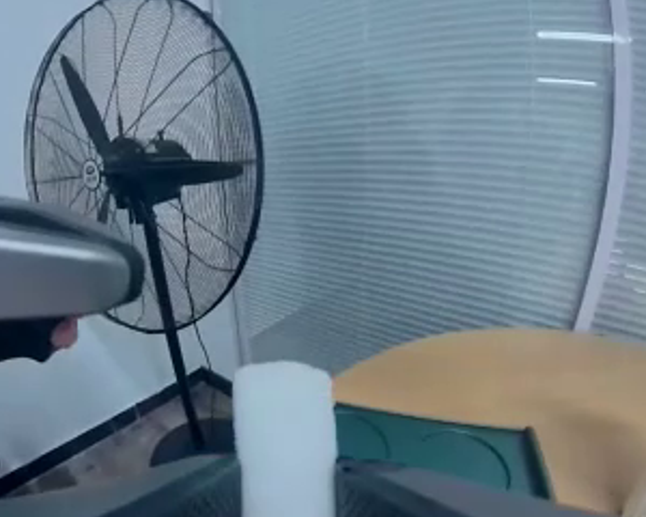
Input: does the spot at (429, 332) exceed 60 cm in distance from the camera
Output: Yes.
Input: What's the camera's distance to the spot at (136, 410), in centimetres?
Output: About 131.0 cm.
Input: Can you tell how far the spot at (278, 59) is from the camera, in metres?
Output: About 0.877 m.
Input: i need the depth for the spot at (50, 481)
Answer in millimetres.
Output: About 906 mm.
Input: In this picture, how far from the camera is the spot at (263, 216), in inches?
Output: About 41.4 in.
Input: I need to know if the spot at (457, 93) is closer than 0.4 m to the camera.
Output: No.
